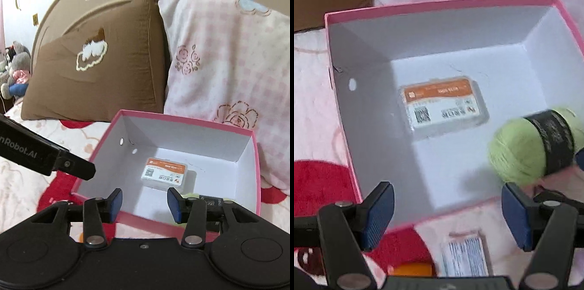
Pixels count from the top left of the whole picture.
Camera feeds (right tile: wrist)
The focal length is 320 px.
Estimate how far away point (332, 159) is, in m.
0.339
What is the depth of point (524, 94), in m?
0.440
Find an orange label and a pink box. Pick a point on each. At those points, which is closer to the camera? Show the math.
Orange label: pixel (440, 90), depth: about 36.9 cm
Pink box: pixel (546, 57), depth: about 42.9 cm
Comparison: 36.9 < 42.9
Closer to the camera: orange label
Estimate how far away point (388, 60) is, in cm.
39.9
